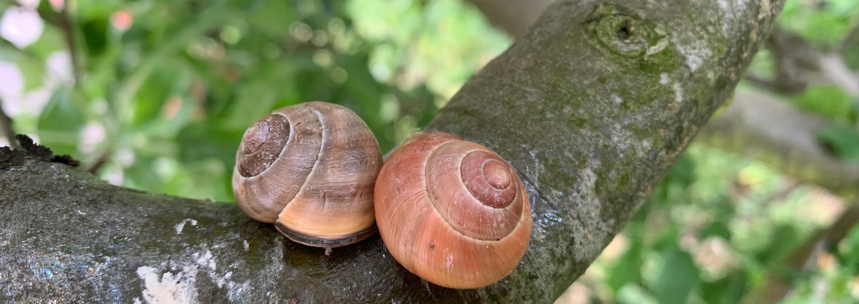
Measure how far the spot at pixel 401,243 and the shell spiral at 452,211 are from each other. Answer: Estimated: 0.8 cm.
What's the distance from my viewpoint to the spot at pixel 547,48? Answer: 8.7 cm from the camera.
How far back from the lens is the shell spiral at 452,211? Answer: Looks like 7.1 cm.
What distance is the spot at pixel 609,79 from the camera at? Answer: Looks like 8.3 cm.
Q: distance between the spot at pixel 547,48 and the spot at pixel 609,79? Answer: approx 1.1 cm
Looking at this photo, what's the depth of the spot at pixel 401,243? Answer: The spot at pixel 401,243 sits about 7.0 cm away.
